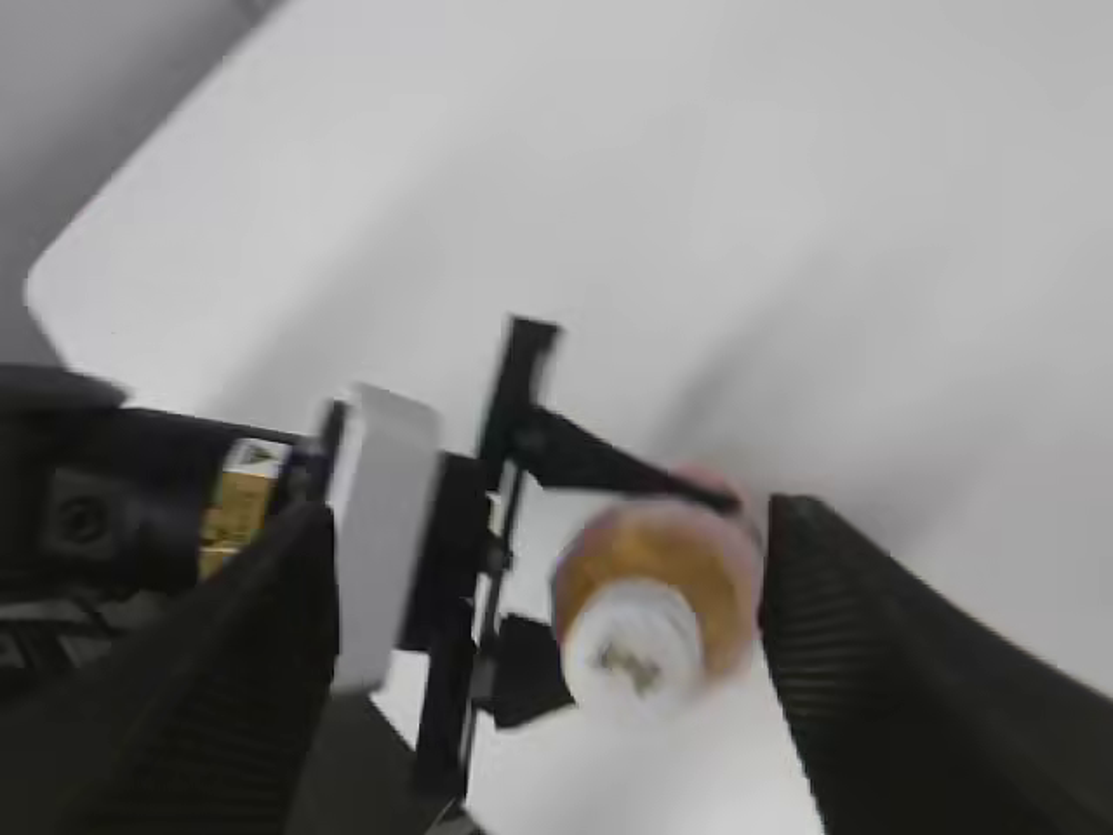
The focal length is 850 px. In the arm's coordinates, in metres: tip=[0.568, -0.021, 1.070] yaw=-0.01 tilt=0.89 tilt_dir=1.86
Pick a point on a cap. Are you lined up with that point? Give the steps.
Cap: pixel (635, 654)
Spot straight below the gripper: (673, 635)
Gap right in the image: about -0.009 m
Gap up in the image: about -0.004 m
Image right, in the arm's axes = (cos(yaw), sin(yaw)) = (cos(-0.01), sin(-0.01)) = (1.000, -0.010)
Image up, in the arm's axes = (-sin(yaw), cos(yaw)) = (0.010, 1.000)
Move = gap right * image right + gap up * image up = -0.009 * (1.000, -0.010) + (-0.004) * (0.010, 1.000) = (-0.009, -0.004) m
Goal = tip + move = (0.568, -0.021) + (-0.009, -0.004) = (0.559, -0.025) m
Distance to move = sqrt((-0.009)^2 + (-0.004)^2) = 0.010 m
Lined up (within 0.02 m)? 0.010 < 0.02, so yes
